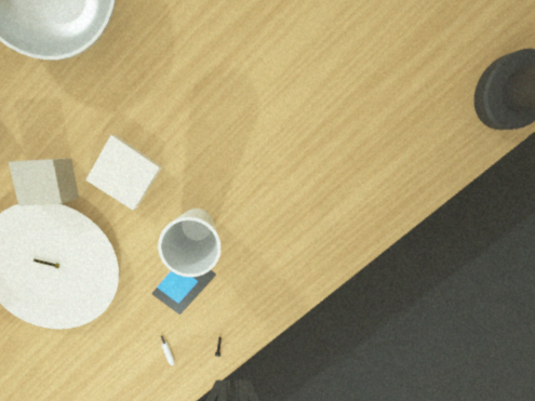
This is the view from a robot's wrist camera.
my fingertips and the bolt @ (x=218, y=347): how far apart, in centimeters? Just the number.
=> 44.4
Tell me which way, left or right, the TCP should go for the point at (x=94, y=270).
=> left
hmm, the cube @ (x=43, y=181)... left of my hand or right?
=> left
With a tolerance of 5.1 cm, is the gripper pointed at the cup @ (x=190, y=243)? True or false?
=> false
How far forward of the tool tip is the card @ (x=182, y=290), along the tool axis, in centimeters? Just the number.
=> 38.0
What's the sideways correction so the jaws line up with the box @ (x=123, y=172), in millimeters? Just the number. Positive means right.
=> -136
